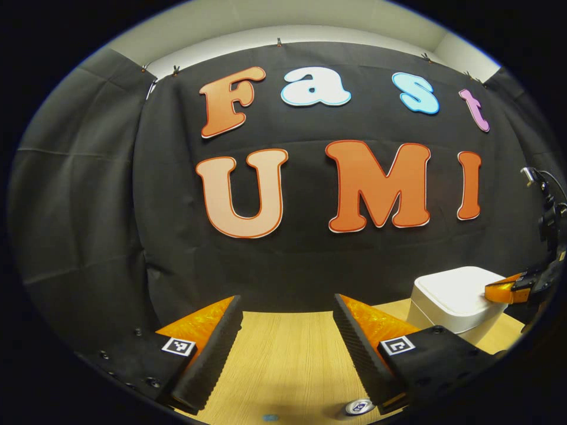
Straight-line distance, the surface at (273, 252) to the surface at (393, 162)? (in cm) No need to be exact. Leave out the unit. -> 49
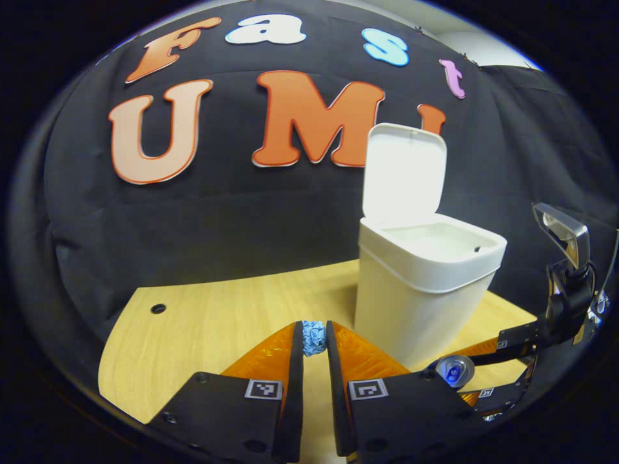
Straight-line distance, the surface at (342, 103) to the surface at (171, 214)? (in cm) No need to be exact. Leave out the unit. -> 57
